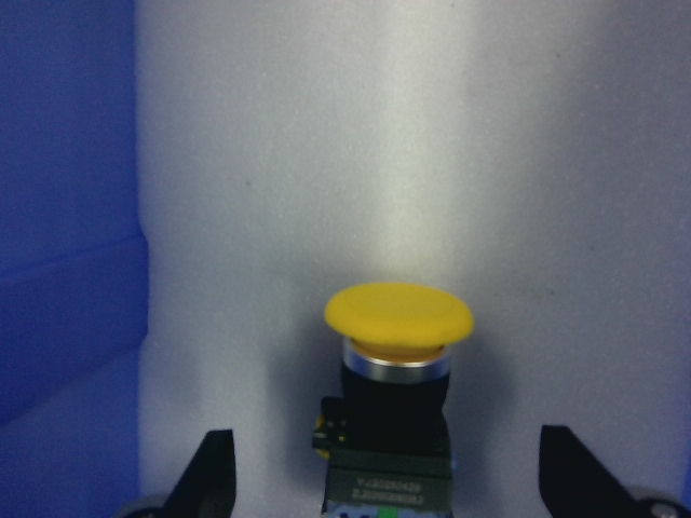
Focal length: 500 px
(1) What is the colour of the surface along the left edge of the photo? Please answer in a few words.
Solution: Blue
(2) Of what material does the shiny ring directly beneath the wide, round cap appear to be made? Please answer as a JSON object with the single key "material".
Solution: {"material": "metal"}
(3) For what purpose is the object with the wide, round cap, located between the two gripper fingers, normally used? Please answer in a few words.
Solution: Operating an electrical switch by pressing
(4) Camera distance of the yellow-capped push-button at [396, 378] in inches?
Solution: Approximately 5.0 inches.
